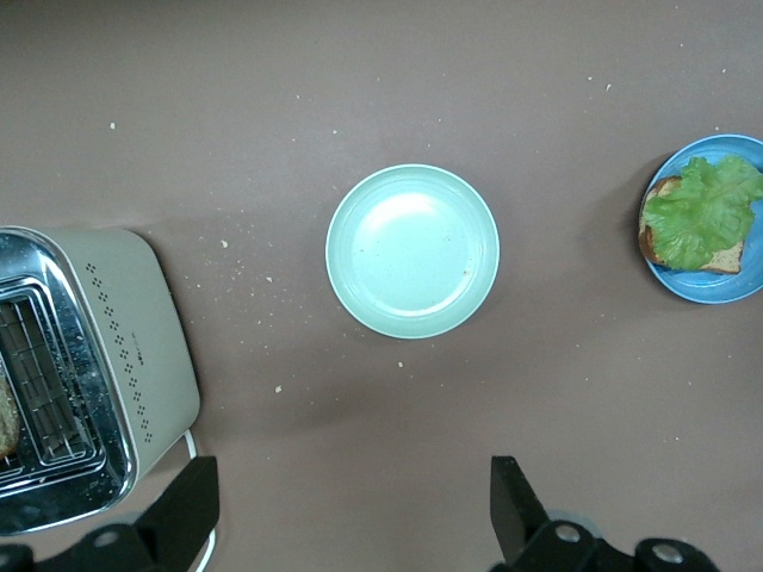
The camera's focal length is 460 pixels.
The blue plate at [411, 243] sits sixteen inches from the gripper's fingertips.
